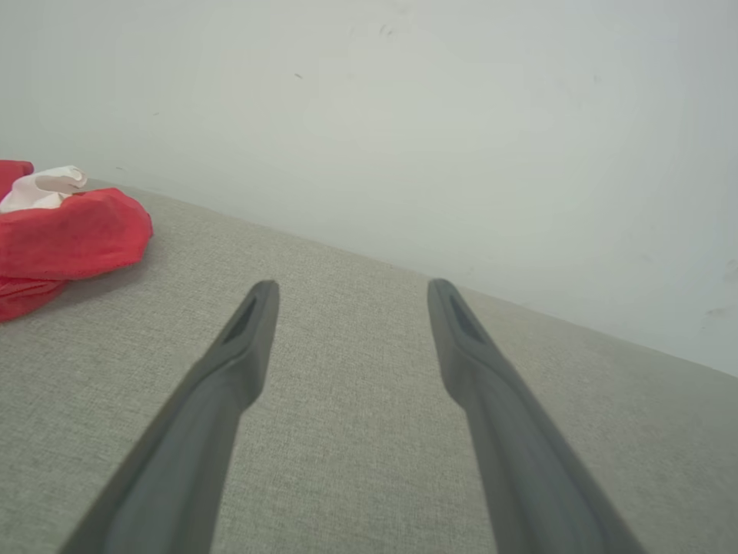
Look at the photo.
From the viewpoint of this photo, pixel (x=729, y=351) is 749 mm away.
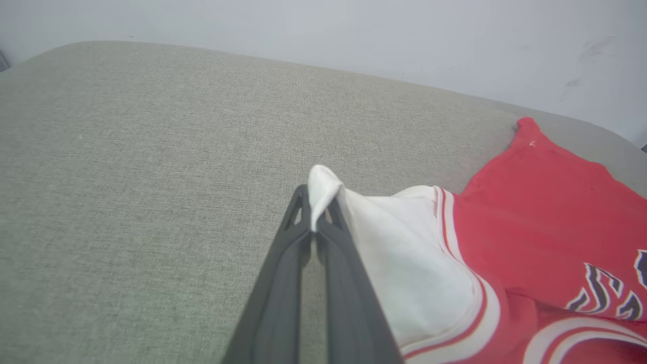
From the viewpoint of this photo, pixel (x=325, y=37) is 550 mm away.
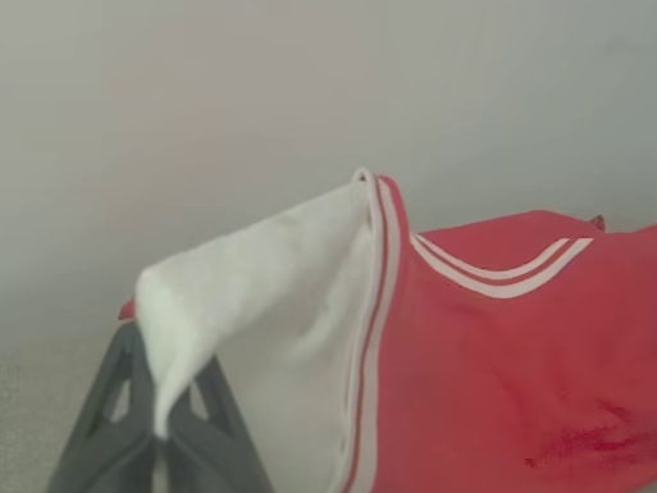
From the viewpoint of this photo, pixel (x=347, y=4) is 473 mm away.
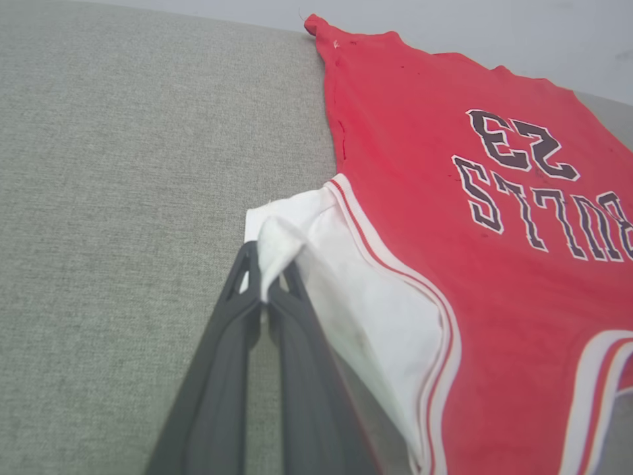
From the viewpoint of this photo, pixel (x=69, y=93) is 208 mm away.
